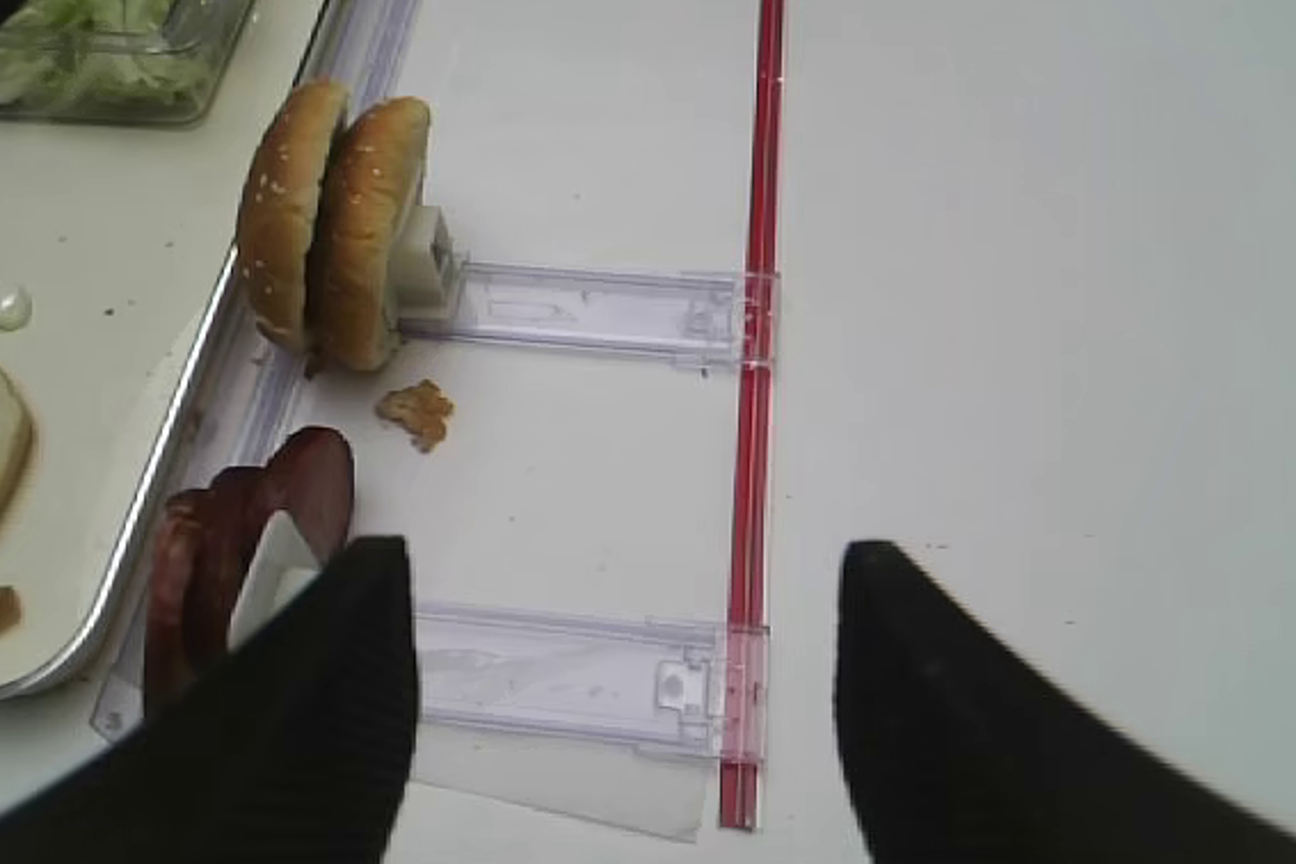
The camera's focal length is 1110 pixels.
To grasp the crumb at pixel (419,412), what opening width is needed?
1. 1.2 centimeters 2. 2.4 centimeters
2.

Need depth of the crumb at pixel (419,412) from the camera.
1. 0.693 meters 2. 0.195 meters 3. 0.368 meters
3.

